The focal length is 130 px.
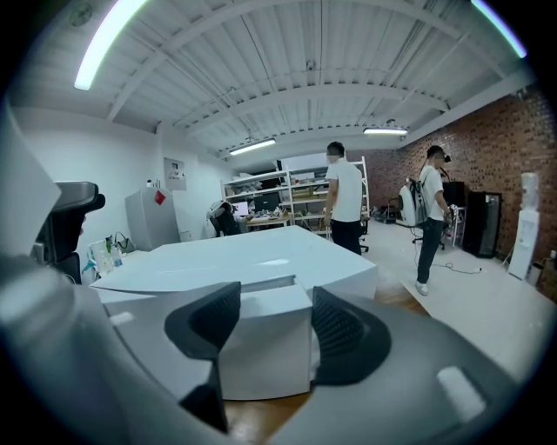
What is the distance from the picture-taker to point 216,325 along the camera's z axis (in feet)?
0.22

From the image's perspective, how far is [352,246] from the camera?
1.22 m

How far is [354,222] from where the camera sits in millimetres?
1172

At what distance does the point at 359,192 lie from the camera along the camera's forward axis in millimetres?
1151

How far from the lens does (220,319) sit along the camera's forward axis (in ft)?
0.24

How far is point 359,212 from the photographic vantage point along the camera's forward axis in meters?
1.18
